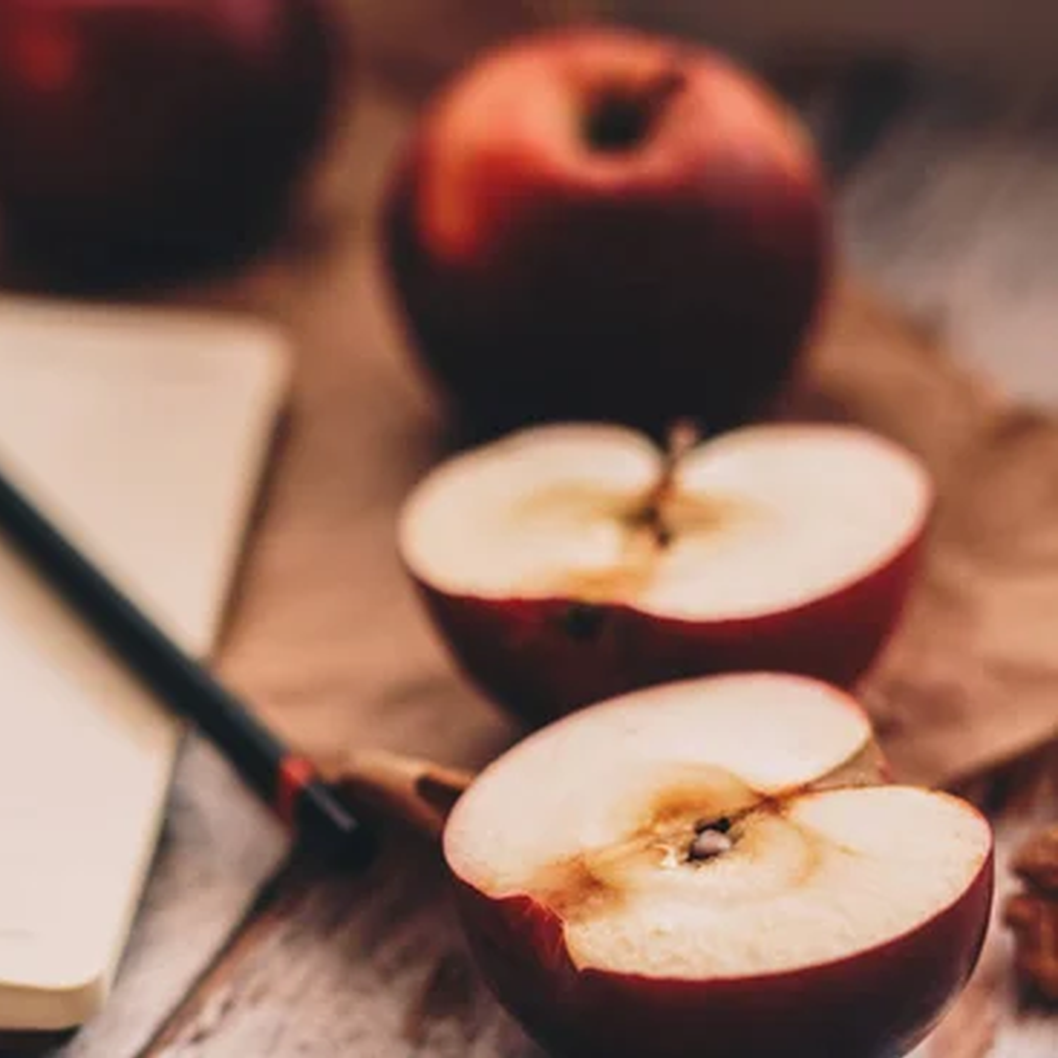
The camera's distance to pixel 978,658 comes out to 520 mm.
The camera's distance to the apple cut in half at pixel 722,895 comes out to 406 mm.
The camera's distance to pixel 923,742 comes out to 501 mm.
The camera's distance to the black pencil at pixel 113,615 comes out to 512 mm.
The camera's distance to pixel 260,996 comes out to 456 mm.
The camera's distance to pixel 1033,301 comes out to 636 mm.
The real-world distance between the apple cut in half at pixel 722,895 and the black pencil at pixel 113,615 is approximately 144 mm.
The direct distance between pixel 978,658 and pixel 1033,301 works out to 144 mm.
